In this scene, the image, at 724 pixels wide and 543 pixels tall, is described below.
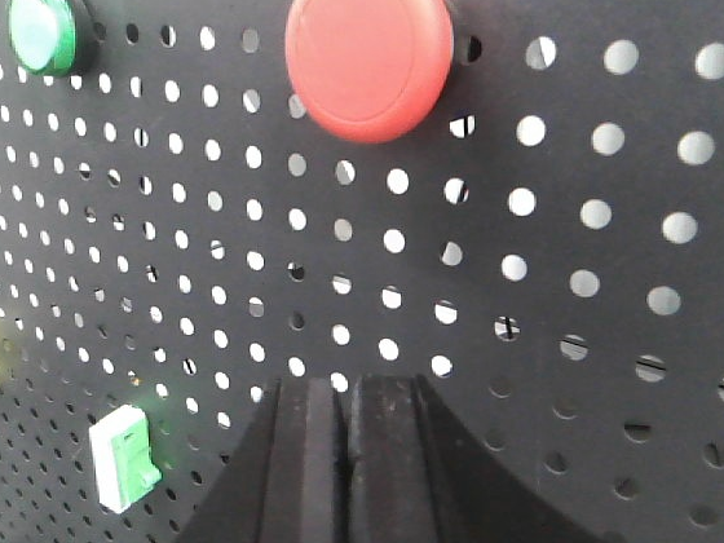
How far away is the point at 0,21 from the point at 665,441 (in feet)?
0.85

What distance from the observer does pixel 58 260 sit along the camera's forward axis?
0.852ft

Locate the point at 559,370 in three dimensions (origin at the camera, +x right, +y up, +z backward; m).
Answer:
(0.049, -0.025, -0.163)

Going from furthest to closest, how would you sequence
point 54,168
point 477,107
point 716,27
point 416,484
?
point 54,168
point 477,107
point 716,27
point 416,484

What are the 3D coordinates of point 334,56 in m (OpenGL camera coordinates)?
(-0.006, 0.045, -0.134)

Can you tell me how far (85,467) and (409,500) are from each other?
267 mm

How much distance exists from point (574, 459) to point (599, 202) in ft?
0.22

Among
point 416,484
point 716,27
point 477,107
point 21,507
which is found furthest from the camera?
point 21,507

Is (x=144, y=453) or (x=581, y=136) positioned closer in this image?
(x=581, y=136)

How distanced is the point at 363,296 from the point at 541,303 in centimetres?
5.0

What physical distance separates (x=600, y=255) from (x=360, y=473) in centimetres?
9.2

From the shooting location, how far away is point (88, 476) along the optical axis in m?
0.30

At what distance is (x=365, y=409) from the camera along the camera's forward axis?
97 mm

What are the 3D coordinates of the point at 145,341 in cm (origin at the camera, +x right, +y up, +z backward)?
(-8.3, -2.7, -24.4)

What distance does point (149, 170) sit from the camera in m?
0.21

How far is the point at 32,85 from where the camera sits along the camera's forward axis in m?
0.24

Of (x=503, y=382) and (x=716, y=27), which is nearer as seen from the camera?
(x=716, y=27)

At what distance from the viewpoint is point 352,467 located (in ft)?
0.28

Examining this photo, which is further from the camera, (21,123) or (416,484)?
(21,123)

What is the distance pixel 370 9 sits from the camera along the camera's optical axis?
0.13 meters

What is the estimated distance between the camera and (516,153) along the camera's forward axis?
0.15 m

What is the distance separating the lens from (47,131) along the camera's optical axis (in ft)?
0.78

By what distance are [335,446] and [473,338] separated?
0.09 metres
